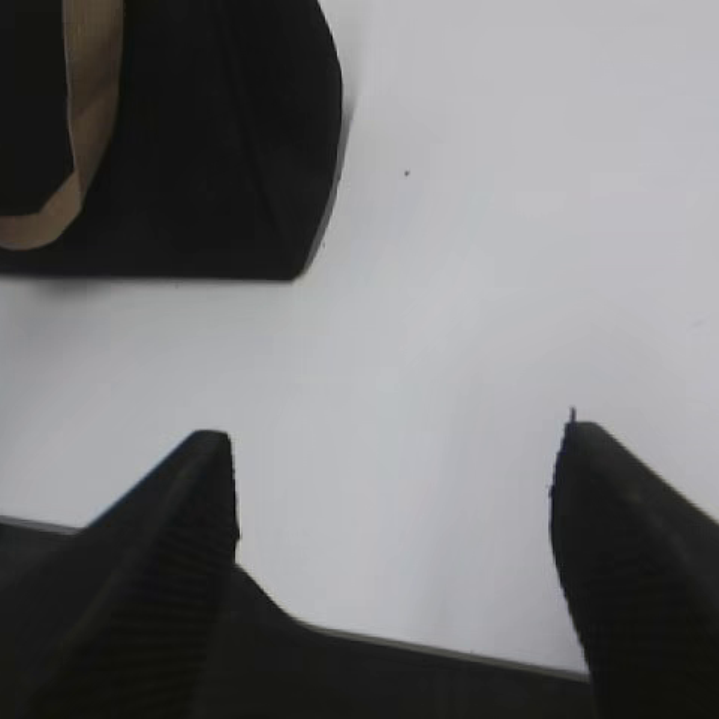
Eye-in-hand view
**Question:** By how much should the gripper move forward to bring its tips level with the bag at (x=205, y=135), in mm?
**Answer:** 257 mm

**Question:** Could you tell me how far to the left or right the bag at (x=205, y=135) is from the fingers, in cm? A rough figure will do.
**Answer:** left 8 cm

